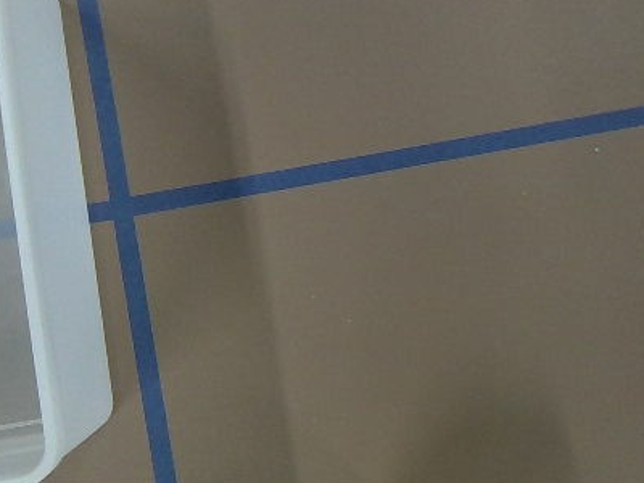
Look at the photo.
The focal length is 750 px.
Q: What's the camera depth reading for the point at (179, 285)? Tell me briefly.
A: 14.8 inches or so.
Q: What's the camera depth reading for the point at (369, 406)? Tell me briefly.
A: 14.5 inches or so.
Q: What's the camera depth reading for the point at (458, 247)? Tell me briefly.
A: 14.8 inches or so.
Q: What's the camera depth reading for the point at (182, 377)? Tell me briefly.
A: 14.6 inches or so.
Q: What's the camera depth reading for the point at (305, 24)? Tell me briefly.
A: 15.4 inches or so.
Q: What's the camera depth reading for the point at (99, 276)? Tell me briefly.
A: 14.9 inches or so.
